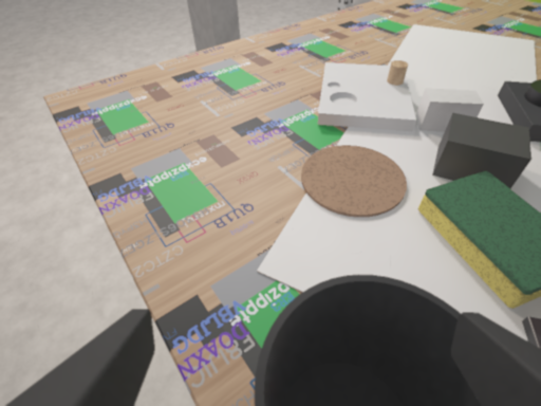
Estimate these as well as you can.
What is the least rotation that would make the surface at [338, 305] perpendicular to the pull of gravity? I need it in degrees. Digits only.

90

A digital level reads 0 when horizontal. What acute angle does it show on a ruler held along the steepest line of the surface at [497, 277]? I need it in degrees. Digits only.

88

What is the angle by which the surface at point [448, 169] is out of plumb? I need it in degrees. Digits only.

0

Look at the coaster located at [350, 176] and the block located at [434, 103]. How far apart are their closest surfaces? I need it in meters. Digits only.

0.074

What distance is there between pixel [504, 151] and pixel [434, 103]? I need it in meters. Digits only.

0.101

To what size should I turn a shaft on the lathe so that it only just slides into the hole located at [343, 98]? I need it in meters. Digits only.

0.035

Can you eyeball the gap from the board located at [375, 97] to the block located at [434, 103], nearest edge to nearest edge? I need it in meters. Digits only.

0.007

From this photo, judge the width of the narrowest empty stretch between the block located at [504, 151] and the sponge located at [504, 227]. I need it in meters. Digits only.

0.008

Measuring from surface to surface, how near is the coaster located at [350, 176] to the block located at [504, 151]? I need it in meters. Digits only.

0.030

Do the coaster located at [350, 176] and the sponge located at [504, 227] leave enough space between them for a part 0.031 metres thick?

No.

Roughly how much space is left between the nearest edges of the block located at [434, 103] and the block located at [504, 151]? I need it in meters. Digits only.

0.031

